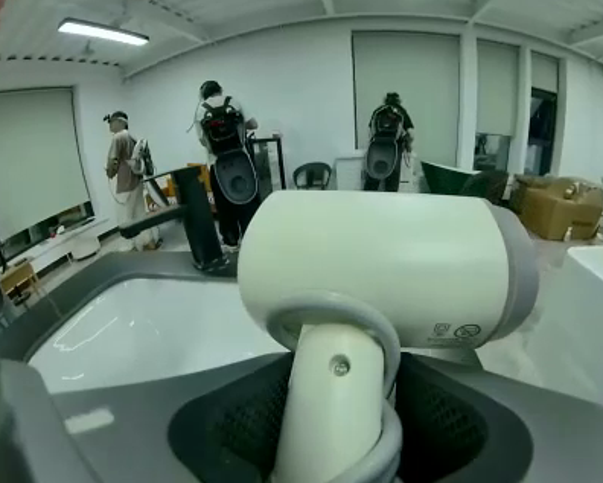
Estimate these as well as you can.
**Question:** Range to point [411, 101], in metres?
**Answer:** 2.8 m.

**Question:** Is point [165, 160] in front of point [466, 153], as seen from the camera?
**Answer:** Nope.

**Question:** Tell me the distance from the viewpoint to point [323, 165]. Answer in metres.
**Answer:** 3.3 m.

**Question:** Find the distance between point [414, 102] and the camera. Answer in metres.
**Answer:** 2.8 m.

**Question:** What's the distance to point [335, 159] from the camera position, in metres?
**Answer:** 2.9 m.

